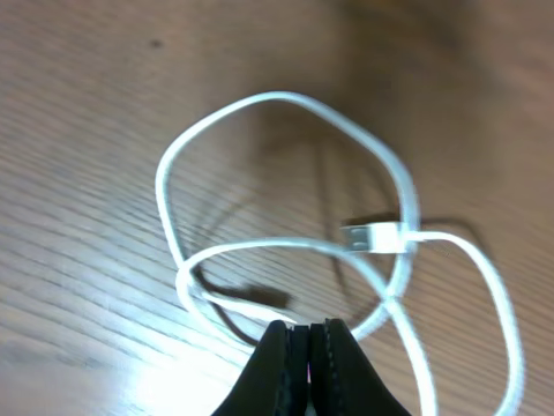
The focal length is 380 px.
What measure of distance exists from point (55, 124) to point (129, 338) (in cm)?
9.1

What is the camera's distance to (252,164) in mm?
154

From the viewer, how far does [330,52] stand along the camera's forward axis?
14.7 cm

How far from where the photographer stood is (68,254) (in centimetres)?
15.7

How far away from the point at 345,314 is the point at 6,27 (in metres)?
0.173

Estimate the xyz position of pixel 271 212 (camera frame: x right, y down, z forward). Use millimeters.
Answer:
(-2, 2, 158)

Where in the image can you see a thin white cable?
(281,99)

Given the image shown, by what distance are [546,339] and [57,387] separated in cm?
22.9

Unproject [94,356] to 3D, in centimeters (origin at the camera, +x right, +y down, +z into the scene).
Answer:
(-7.8, 6.4, 16.6)

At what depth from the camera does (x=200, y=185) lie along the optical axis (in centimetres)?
15.4

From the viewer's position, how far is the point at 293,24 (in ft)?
0.475

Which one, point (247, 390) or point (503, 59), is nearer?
point (247, 390)

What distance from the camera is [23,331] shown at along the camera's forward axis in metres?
0.162

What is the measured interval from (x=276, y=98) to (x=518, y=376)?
0.179m

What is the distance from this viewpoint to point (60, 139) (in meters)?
0.149

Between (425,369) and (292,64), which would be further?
(425,369)

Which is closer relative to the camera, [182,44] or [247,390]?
[247,390]

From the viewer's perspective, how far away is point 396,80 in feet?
0.492
